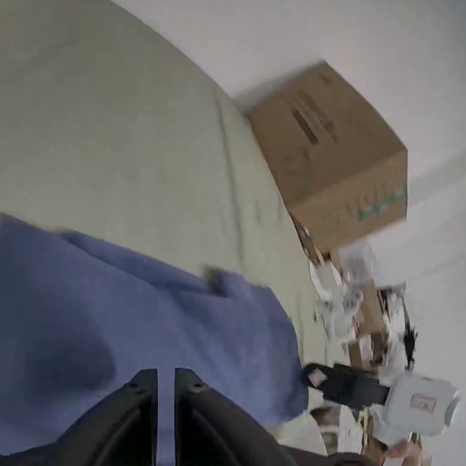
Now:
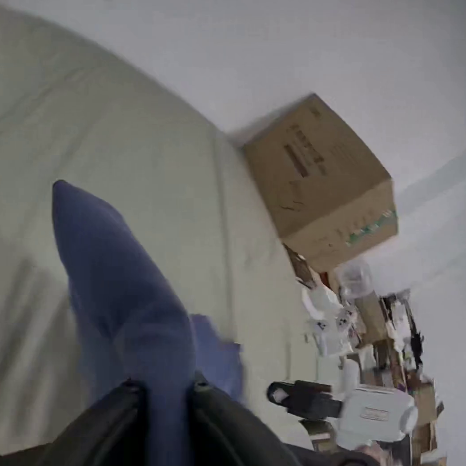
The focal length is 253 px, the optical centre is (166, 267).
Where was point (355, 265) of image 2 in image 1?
[359, 249]
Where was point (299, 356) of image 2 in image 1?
[311, 337]
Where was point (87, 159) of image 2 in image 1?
[69, 70]
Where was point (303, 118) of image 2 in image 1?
[313, 85]
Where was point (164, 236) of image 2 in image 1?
[162, 167]
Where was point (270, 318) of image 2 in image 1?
[283, 289]
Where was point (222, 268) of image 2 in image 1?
[231, 220]
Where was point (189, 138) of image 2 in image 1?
[191, 86]
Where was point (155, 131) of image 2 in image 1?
[154, 69]
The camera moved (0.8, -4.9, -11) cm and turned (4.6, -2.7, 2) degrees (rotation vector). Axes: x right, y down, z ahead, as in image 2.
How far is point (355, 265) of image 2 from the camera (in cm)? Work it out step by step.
Same point in image 1: (359, 249)
Lens distortion: too large to triangulate
Depth by eye ≈ 118.0 cm
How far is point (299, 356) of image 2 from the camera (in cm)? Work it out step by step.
Same point in image 1: (311, 337)
Lens distortion: too large to triangulate
Depth by eye ≈ 58.8 cm
